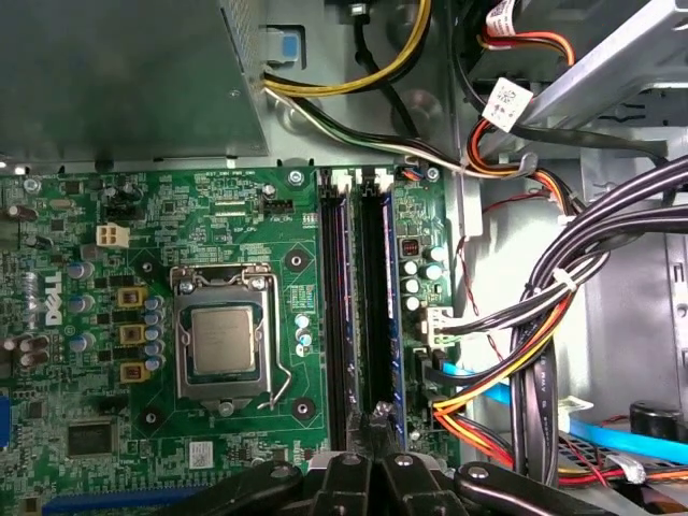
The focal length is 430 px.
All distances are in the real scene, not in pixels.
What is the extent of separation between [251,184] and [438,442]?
0.543 feet

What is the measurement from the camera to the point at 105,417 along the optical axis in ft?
0.689

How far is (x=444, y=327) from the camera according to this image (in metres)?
0.197

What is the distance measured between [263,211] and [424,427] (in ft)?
0.456

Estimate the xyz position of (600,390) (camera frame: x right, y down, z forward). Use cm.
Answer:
(15.0, 7.4, 24.6)

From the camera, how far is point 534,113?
0.155 meters

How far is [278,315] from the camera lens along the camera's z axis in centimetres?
21.7

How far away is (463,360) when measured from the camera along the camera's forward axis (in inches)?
9.24

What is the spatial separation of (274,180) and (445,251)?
0.097m

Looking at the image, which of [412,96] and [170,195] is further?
[412,96]

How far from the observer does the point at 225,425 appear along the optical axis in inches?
8.41

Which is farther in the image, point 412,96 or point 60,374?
point 412,96

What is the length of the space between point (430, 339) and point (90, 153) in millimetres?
192

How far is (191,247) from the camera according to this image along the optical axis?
21.8 centimetres

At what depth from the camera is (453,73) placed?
0.779ft

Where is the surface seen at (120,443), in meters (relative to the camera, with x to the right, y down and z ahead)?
(-0.110, 0.089, 0.209)

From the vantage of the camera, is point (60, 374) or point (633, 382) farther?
point (633, 382)

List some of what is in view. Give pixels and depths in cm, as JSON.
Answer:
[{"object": "green motherboard", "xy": [130, 214], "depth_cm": 21.5}, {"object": "processor socket", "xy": [223, 341], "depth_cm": 21.0}]
